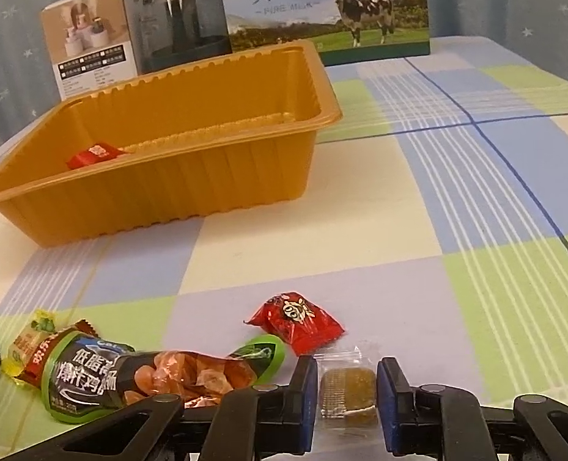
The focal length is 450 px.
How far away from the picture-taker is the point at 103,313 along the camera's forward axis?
0.25 metres

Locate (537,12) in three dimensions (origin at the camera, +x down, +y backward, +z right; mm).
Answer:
(-433, -709, 469)

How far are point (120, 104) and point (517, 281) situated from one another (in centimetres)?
40.2

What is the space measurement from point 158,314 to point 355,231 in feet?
0.41

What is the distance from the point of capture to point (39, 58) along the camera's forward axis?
0.82 meters

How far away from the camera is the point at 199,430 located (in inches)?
3.39

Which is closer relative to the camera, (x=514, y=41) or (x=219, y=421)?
(x=219, y=421)

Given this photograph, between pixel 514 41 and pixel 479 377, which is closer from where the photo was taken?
pixel 479 377

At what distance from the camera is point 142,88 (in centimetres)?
43.5

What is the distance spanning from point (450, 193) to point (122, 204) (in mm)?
221

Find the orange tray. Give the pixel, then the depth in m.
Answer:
(153, 191), 0.295 m

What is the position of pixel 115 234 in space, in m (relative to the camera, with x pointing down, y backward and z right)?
(0.002, -0.324, -0.126)

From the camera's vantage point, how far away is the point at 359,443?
0.509 ft

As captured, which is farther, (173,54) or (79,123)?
(173,54)

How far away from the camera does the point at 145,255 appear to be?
0.29 meters

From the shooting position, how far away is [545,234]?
0.766 feet

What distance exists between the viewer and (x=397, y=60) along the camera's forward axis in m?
0.59

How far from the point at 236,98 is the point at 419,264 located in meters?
0.28

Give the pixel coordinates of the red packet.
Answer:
[95, 156]
